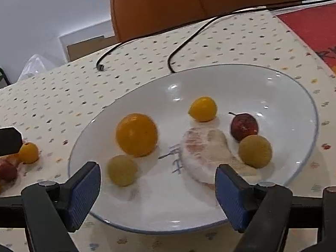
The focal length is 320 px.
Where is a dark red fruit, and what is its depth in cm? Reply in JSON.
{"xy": [243, 126], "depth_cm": 25.5}
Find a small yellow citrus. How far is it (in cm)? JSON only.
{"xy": [203, 109], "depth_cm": 29.9}
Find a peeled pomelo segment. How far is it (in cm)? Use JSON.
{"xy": [205, 153], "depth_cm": 24.0}
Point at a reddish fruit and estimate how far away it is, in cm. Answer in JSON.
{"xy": [7, 171], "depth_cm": 32.1}
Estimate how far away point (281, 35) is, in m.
0.434
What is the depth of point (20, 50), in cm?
186.3
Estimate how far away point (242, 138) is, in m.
0.255
